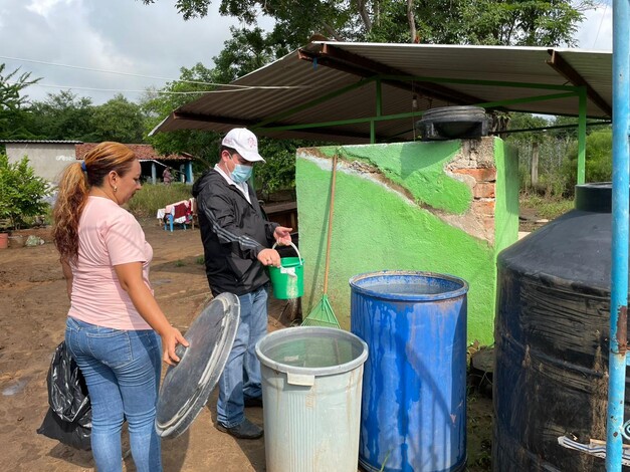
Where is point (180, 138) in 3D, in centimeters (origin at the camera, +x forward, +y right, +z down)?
(1650, -475, -345)

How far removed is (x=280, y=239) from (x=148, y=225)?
48.3ft

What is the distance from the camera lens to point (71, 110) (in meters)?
41.2

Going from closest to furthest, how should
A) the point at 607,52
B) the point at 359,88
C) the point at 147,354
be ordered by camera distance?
the point at 147,354, the point at 607,52, the point at 359,88

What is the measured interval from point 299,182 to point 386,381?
104 inches

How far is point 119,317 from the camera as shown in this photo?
79.2 inches

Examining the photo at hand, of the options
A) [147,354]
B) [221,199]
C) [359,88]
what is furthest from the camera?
[359,88]

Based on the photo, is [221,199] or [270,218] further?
[270,218]

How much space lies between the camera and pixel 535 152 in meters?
18.3

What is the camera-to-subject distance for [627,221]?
47.9 inches

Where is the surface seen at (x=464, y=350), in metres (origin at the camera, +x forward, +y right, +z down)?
(2.43, 0.78, 0.60)

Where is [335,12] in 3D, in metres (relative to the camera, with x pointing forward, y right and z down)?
(12.81, 0.55, -6.12)

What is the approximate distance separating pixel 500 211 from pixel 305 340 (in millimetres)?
2065

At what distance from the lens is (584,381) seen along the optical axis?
62.4 inches

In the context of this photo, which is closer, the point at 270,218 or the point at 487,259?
the point at 487,259

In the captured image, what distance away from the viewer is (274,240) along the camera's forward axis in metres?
3.22

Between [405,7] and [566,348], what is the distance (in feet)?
39.6

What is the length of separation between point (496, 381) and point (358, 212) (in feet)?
7.69

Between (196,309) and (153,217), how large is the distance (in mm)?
13469

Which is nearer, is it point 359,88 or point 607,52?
point 607,52

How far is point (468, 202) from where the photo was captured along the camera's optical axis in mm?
3637

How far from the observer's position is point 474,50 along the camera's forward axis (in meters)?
3.86

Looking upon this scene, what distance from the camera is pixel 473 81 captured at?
16.4ft
